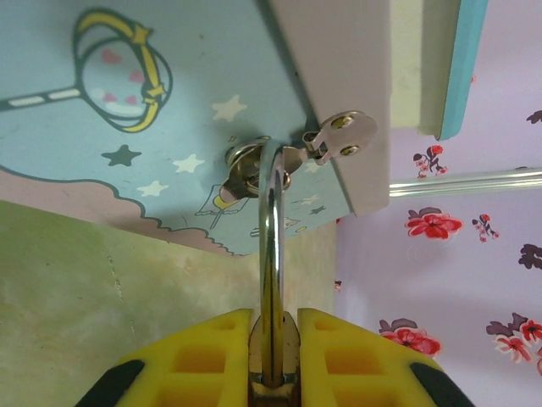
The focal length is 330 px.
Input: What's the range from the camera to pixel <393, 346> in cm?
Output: Around 6.9 cm.
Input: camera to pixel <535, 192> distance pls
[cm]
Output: Around 73.4 cm.
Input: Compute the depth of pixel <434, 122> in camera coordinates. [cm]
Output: Around 31.1 cm.
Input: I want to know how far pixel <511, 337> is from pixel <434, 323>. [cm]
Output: Around 12.8 cm.
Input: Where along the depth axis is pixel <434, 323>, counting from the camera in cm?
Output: Around 65.6 cm.
